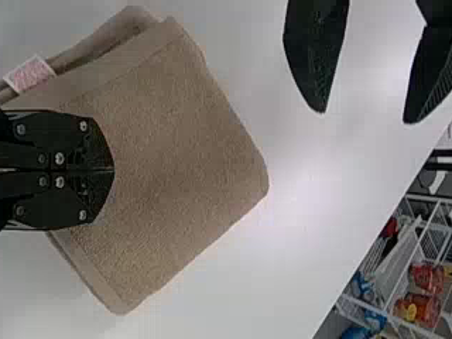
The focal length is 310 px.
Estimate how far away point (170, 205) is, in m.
0.231
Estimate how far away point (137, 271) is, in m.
0.219
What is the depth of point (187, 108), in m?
0.235
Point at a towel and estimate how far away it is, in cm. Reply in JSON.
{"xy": [188, 154], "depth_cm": 23.7}
